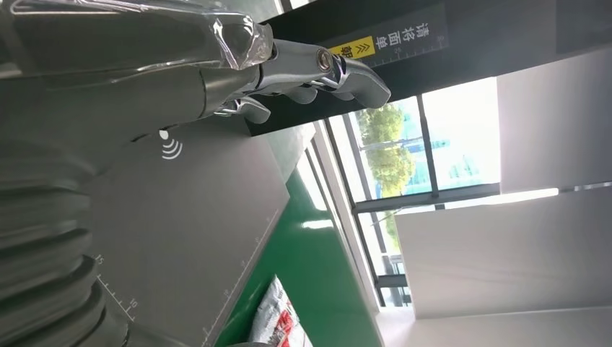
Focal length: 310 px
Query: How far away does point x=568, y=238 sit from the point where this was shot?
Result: 1.75 metres.
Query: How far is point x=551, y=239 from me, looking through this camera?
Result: 1.77 metres.
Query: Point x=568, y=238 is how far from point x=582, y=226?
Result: 0.10 metres.
